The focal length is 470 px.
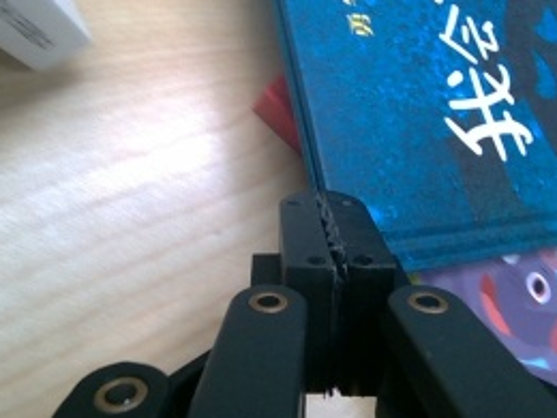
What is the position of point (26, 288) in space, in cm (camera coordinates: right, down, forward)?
(-5.6, 1.8, 10.1)

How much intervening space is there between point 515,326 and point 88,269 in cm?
11.6

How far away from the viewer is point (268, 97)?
0.133 m

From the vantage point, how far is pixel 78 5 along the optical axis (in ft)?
0.412

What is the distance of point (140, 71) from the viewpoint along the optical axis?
0.127m

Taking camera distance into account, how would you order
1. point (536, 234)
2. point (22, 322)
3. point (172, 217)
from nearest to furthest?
point (22, 322)
point (172, 217)
point (536, 234)

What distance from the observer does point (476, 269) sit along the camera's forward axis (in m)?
0.127

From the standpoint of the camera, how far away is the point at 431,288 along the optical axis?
0.255ft

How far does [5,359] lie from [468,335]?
9.1 centimetres

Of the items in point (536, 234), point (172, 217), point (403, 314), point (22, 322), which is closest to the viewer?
point (403, 314)

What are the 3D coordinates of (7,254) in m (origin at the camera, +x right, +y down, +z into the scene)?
(-0.060, 0.010, 0.101)

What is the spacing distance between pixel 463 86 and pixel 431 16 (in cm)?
2.5

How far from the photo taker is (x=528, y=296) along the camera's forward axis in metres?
0.137

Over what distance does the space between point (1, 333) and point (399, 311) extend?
8.3cm

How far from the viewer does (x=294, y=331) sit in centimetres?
6.6

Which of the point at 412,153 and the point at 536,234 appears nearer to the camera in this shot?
the point at 412,153

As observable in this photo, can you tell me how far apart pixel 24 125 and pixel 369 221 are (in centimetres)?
8.4

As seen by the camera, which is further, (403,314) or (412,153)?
(412,153)

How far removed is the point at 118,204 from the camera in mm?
115

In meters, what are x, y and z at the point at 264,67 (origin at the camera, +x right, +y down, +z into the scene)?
(-0.004, -0.044, 0.146)

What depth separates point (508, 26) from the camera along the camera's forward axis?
6.63 inches

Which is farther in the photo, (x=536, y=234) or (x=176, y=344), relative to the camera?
(x=536, y=234)

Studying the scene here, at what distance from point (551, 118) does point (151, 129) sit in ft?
0.442
